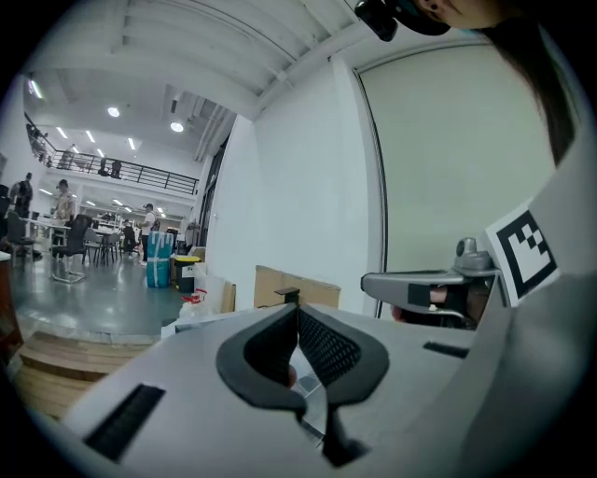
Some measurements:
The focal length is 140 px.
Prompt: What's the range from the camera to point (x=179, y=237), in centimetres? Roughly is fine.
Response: approximately 470cm

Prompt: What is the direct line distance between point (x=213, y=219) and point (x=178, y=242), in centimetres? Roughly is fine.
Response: approximately 420cm

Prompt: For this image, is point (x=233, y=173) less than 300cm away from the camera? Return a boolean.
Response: true

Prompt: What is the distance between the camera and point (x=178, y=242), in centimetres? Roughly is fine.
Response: approximately 461cm

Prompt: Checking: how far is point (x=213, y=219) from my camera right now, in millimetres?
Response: approximately 2085mm

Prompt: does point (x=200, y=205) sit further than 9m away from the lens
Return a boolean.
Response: false

